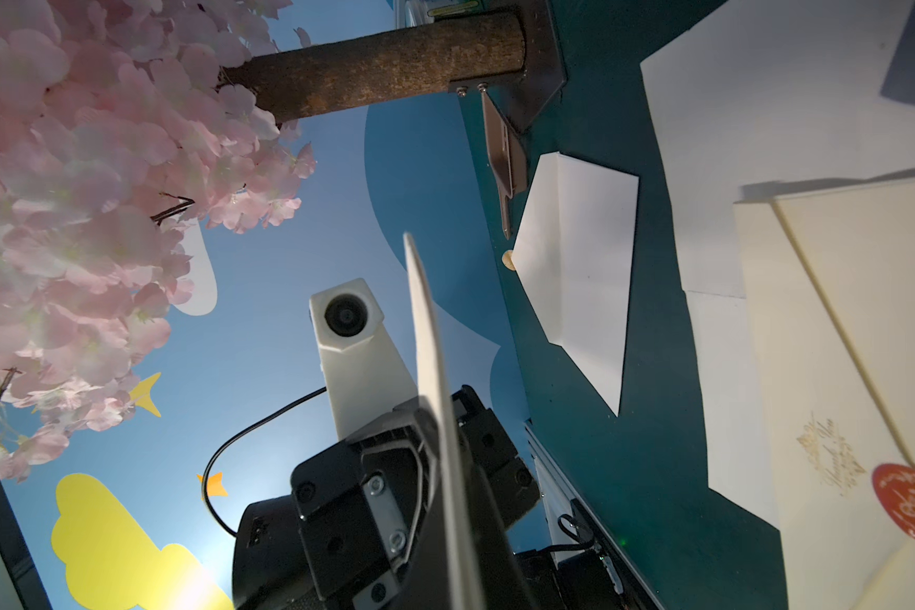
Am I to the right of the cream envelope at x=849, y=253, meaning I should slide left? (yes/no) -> No.
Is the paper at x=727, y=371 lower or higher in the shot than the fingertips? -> Higher.
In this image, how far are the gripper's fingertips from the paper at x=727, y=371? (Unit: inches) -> 7.5 in.
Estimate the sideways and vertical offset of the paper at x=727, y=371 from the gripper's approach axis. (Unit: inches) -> Right by 6.2 in; down by 1.6 in.
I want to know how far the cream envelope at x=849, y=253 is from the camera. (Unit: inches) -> 5.3 in.
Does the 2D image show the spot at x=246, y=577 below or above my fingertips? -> Below.
